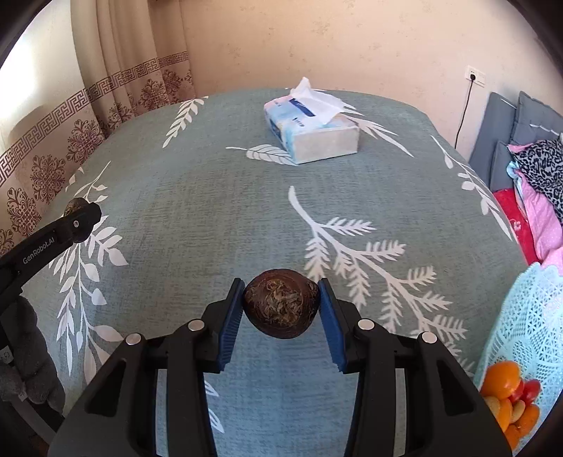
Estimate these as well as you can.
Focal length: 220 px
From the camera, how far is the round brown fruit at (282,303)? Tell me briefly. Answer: The camera is 0.097 m from the round brown fruit at (282,303).
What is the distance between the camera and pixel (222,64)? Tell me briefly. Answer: The camera is 0.779 m from pixel (222,64).
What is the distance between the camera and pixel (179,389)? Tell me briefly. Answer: The depth is 0.043 m.
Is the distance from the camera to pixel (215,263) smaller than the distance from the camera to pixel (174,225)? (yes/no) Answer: yes
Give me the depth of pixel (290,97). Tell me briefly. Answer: 0.286 m or so.
